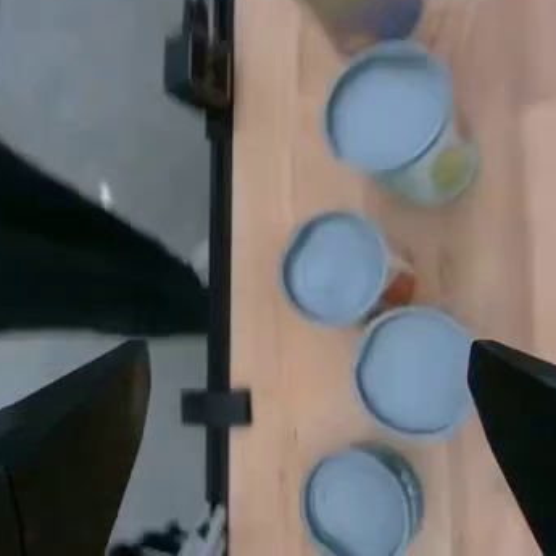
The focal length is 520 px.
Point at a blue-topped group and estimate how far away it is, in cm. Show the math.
Location: (416, 371)
Opposite edges: (407, 432), (417, 306)
Size in the image = sqrt((417 - 407)**2 + (432 - 306)**2) = 126 px
True size ~ 5.9 cm
Distance = focal length * true size / size in the image = 520 * 5.9 / 126 = 24.3 cm
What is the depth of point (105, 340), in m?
1.503
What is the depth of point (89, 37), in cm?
183.9
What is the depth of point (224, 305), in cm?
36.6
